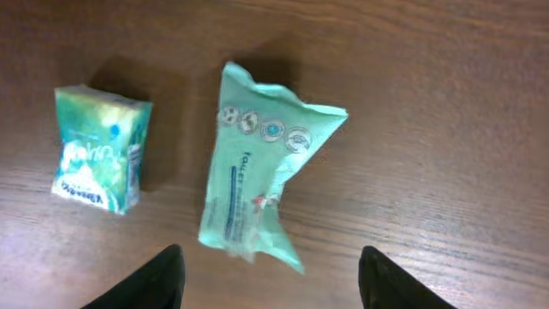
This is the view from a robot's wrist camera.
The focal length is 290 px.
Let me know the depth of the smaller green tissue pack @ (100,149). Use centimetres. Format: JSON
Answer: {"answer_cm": 17.7}
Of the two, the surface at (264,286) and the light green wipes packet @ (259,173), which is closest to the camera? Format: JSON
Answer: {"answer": "light green wipes packet @ (259,173)"}
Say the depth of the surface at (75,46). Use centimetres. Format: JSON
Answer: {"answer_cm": 19.4}
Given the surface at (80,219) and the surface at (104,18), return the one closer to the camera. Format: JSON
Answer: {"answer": "surface at (104,18)"}
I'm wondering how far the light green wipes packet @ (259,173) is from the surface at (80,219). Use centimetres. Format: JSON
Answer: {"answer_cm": 16.5}
